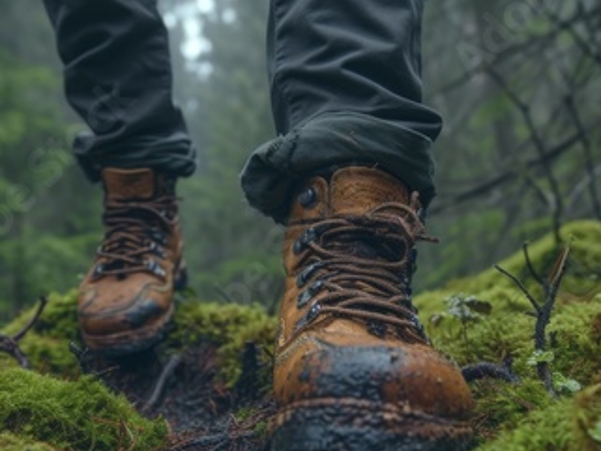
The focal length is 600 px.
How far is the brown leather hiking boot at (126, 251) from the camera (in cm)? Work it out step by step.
Endpoints: (153, 169), (119, 356)
Physical span: about 22.3 cm
Span in pixels = sqrt((153 - 119)^2 + (356 - 169)^2) = 190 px
Distance = focal length * physical span / span in pixels = 600 * 22.3 / 190 = 70.4 cm
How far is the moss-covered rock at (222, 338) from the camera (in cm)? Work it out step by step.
Endpoints: (167, 340), (274, 340)
Physical span: about 13.1 cm
Span in pixels = 274 - 167 = 107 px
Distance = focal length * physical span / span in pixels = 600 * 13.1 / 107 = 73.5 cm
